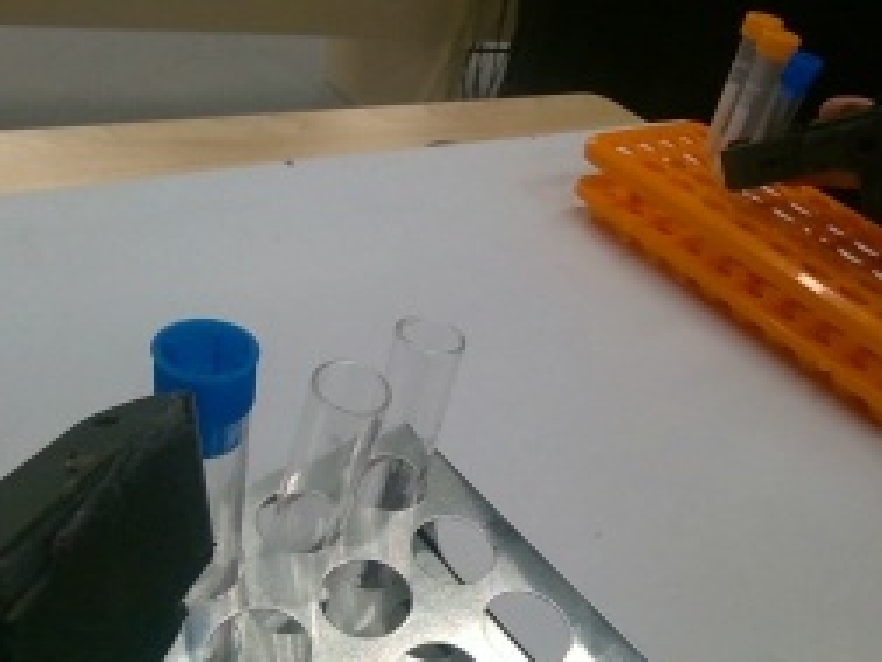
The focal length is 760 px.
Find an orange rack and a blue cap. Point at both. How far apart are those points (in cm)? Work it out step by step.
Orange rack: at (775, 253), depth ≈ 39.5 cm
Blue cap: at (204, 348), depth ≈ 12.5 cm
Gap in the image plane ≈ 20.8 cm
Depth gap = 39.5 - 12.5 = 27.0 cm
Total distance = sqrt(gap in the image plane^2 + depth gap^2) = sqrt(20.8^2 + 27.0^2) = 34.1 cm
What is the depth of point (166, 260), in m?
0.34
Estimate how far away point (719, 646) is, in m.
0.26
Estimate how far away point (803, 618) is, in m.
0.28
